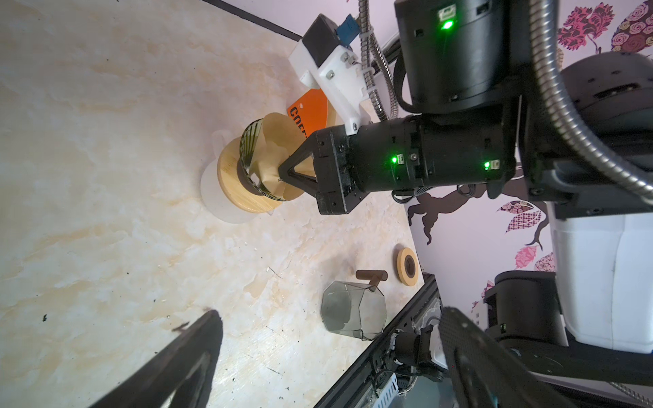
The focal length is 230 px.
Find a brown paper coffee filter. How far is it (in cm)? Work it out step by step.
Position in the image: (280, 139)
Edge pixels: (275, 195), (278, 113)
Apparent size = √((278 - 275)² + (195 - 113)²) = 82 px
Actual size ≈ 9.3 cm
Distance = focal length · actual size / apparent size = 230 · 9.3 / 82 = 26.1 cm
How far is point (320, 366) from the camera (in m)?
0.417
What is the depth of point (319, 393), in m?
0.404
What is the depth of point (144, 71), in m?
0.325
